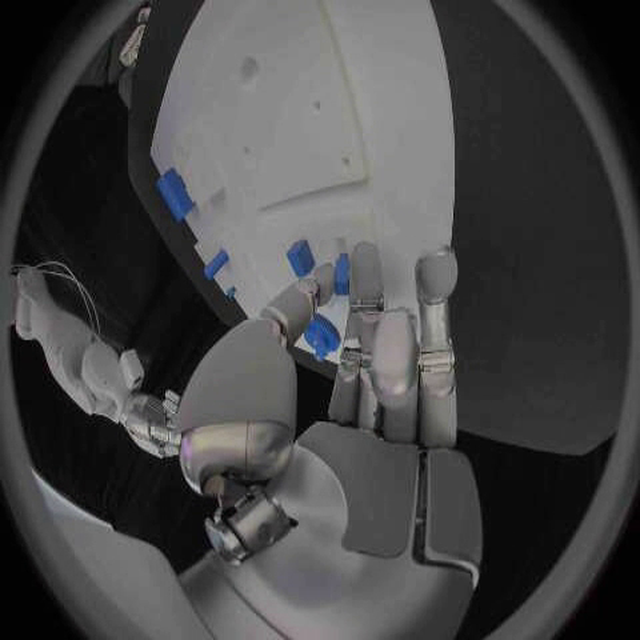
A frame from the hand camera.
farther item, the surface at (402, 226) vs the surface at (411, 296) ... surface at (411, 296)
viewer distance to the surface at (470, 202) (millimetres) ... 70
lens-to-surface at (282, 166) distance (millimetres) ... 106
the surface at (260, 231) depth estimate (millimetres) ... 173
